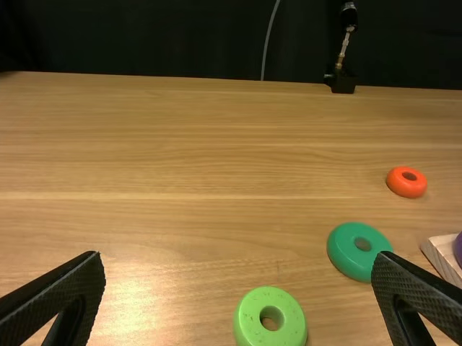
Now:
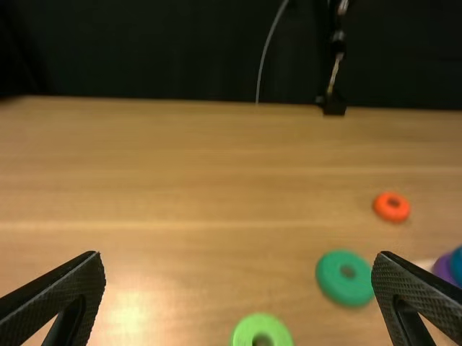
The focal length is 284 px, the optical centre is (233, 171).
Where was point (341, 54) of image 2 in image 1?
[352, 27]
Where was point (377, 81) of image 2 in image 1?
[388, 58]
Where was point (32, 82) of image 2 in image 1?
[28, 59]
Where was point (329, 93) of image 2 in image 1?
[338, 68]
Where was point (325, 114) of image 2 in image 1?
[333, 92]
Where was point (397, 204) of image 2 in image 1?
[413, 178]
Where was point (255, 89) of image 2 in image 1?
[260, 65]
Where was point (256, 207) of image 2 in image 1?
[263, 180]
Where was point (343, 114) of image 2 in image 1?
[352, 93]
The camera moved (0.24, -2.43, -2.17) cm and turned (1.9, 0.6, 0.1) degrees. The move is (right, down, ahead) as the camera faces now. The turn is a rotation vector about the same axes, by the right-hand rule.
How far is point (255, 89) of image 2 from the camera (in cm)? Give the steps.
Match in image 1: (260, 65)
Lens distortion: small
Without the rotation = (260, 65) rotated by (-1.9, -0.6, -0.1) degrees = (257, 76)
Shift in y = 76 - 89 = -13 px
Pixels from centre = 76 - 171 = -95 px
Depth = (focal length * move down - pixels from centre * move ahead) / shift = (284 * (-2.43) - (-95) * (-2.17)) / (-13) = (-690.12 - 206.15) / (-13) = -896.27 / (-13) = 68.9 cm
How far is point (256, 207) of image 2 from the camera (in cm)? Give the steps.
Match in image 1: (263, 180)
Lens distortion: small
Without the rotation = (263, 180) rotated by (-1.9, -0.6, -0.1) degrees = (260, 189)
Shift in y = 189 - 207 = -18 px
Pixels from centre = 189 - 171 = 18 px
Depth = (focal length * move down - pixels from centre * move ahead) / shift = (284 * (-2.43) - 18 * (-2.17)) / (-18) = (-690.12 - (-39.06)) / (-18) = -651.06 / (-18) = 36.2 cm
